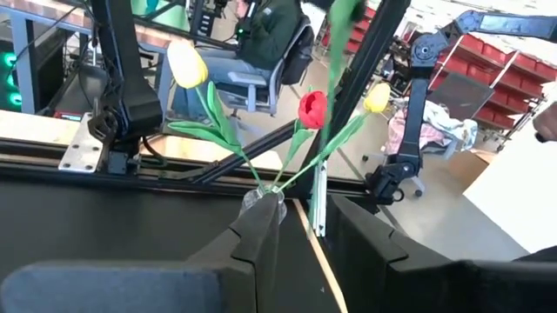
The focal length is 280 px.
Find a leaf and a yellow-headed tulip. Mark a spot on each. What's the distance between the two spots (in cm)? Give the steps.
Leaf: at (215, 103), depth ~ 30.4 cm
Yellow-headed tulip: at (188, 66), depth ~ 27.7 cm
Gap in the image plane ~ 3.8 cm
Depth gap = 30.4 - 27.7 = 2.7 cm
Straight-line distance = sqrt(gap in the image plane**2 + depth gap**2) = sqrt(3.8**2 + 2.7**2) = 4.7 cm
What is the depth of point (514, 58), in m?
3.60
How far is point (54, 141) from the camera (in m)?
0.50
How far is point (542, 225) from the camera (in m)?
2.67
